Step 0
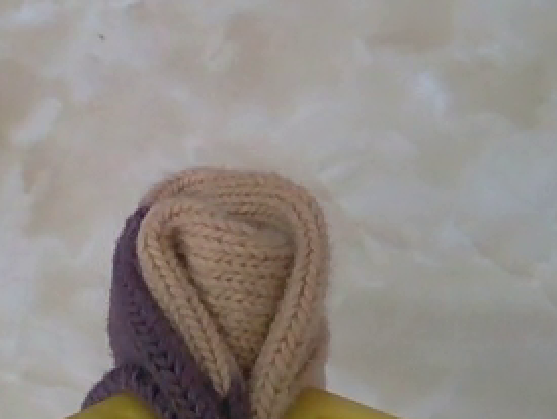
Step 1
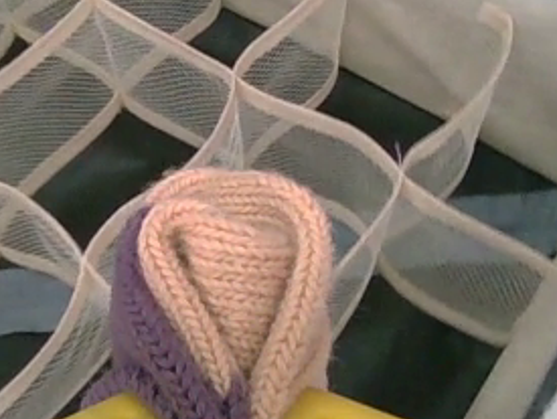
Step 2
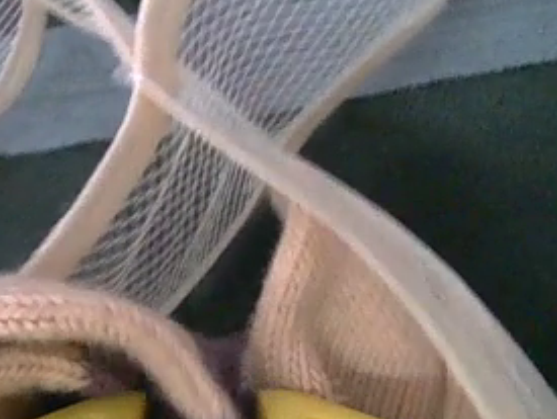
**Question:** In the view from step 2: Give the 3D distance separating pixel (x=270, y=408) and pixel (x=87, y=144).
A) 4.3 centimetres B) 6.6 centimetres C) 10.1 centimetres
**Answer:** C

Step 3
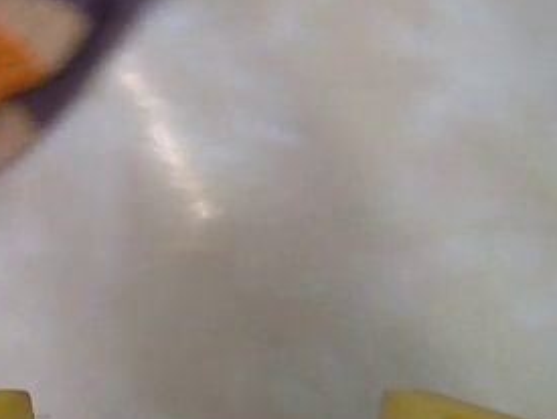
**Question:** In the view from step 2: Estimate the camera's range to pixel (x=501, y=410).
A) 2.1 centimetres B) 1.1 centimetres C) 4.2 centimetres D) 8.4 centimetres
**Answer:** D

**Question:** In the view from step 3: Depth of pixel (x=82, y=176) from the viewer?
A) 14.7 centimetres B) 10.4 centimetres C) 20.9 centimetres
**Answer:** A

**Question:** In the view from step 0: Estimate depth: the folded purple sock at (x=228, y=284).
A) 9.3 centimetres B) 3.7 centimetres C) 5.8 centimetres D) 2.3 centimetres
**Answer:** A

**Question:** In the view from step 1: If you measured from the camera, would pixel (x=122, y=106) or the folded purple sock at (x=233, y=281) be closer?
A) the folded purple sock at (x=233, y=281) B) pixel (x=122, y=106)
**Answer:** A

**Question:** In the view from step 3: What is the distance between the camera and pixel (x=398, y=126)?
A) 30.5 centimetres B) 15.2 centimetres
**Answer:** B

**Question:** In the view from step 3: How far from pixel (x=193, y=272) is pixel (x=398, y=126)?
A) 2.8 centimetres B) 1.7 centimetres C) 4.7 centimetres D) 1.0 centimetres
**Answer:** C

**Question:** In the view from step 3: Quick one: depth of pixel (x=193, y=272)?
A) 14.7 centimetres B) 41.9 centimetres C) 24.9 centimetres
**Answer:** A

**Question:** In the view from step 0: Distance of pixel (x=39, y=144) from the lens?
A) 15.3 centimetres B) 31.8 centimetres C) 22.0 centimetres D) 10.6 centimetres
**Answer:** B

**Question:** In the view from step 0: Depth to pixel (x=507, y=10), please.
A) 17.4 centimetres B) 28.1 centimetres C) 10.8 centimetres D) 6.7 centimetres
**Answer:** B

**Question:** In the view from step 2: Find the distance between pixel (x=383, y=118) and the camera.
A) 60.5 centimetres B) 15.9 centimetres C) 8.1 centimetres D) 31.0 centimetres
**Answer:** B

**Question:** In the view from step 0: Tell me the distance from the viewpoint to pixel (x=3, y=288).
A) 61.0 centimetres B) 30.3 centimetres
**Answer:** B

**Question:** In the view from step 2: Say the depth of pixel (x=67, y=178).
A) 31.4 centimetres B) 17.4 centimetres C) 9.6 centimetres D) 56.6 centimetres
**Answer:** B

